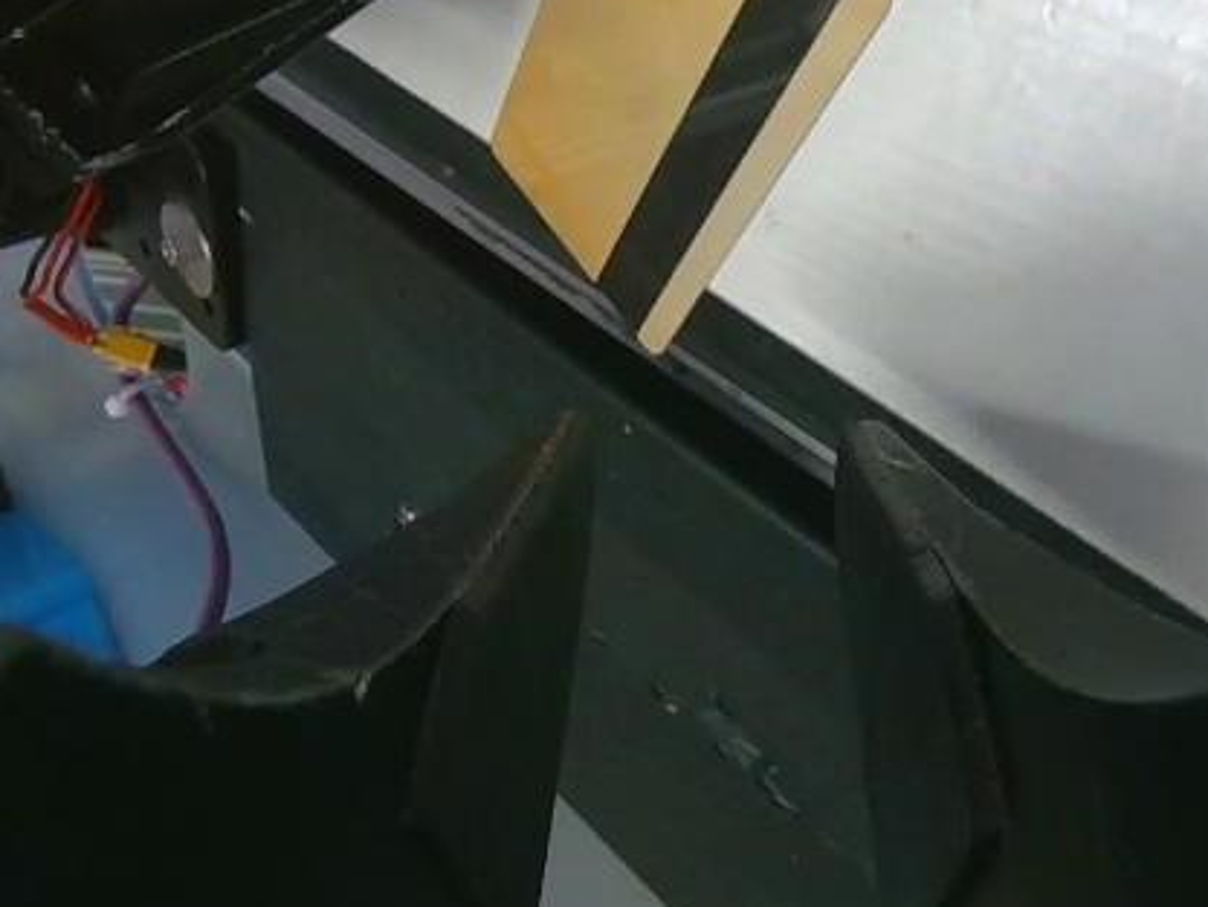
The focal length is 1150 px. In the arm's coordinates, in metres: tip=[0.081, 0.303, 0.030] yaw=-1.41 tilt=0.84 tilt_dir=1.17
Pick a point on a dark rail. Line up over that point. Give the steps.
Dark rail: pixel (772, 650)
Spot straight below the gripper: (859, 354)
Error right in the picture ≈ -0.015 m
Error up in the picture ≈ -0.067 m
Picture right, in the arm's axes = (cos(yaw), sin(yaw)) = (cos(-1.41), sin(-1.41)) = (0.160, -0.987)
Picture up, in the arm's axes = (-sin(yaw), cos(yaw)) = (0.987, 0.160)
Move = error right × picture right + error up × picture up = -0.015 × (0.160, -0.987) + (-0.067) × (0.987, 0.160) = (-0.069, 0.004) m
New position = tip + move = (0.081, 0.303) + (-0.069, 0.004) = (0.012, 0.307) m
Distance to move = √((-0.069)² + 0.004²) = 0.069 m
Lined up already (within 0.02 m)? 0.069 ≥ 0.02, so no
